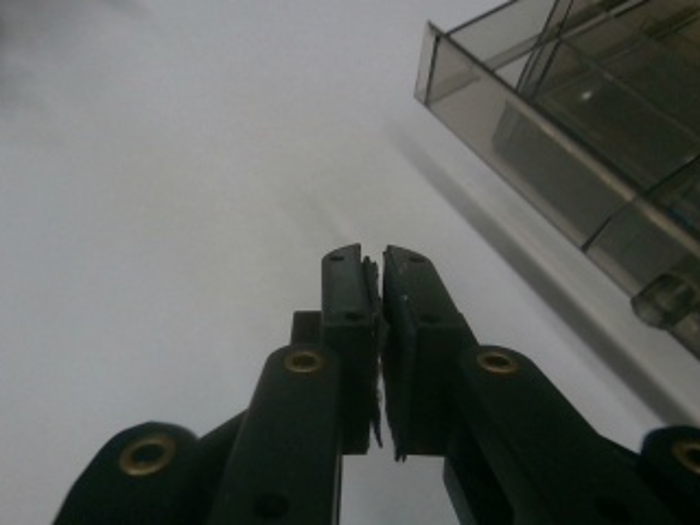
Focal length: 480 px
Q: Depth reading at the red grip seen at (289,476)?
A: I can't answer that: there isn't a red grip in the photo.
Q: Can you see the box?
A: yep
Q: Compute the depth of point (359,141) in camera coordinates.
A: 25.6 cm
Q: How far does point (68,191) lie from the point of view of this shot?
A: 23.2 cm
